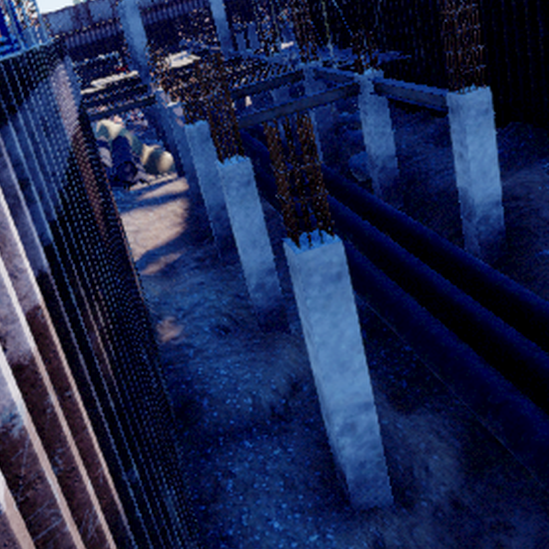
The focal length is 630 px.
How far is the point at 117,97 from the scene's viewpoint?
30.3 meters

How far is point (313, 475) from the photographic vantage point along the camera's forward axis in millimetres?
10618

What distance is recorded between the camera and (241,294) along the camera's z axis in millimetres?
16983

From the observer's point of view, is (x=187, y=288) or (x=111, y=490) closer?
(x=111, y=490)

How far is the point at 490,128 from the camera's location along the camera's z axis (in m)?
13.7

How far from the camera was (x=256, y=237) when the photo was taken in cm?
1322

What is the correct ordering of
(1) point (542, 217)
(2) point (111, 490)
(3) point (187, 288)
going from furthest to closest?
(3) point (187, 288)
(1) point (542, 217)
(2) point (111, 490)

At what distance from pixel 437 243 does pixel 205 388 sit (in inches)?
225

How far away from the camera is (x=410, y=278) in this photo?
13.1 meters

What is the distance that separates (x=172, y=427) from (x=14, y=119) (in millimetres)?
7632

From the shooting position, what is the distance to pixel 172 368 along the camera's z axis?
13.5 m

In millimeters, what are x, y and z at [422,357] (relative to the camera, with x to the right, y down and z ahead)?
(2290, 1311, 11100)

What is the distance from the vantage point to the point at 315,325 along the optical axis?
8.47 metres

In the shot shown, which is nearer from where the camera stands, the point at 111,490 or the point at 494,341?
the point at 111,490

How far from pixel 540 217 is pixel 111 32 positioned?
1975 inches

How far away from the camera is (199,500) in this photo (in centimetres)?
1047

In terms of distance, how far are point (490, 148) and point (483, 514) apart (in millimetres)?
7204

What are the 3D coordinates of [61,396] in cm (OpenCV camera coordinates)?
(-120, 68, 342)

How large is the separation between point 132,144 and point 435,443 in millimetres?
24937

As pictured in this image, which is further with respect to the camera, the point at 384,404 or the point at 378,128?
the point at 378,128

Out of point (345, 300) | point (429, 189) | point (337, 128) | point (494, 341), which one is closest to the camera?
point (345, 300)

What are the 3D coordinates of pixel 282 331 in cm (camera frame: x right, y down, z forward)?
(5, 121, 1422)

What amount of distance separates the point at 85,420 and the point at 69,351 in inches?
19.7
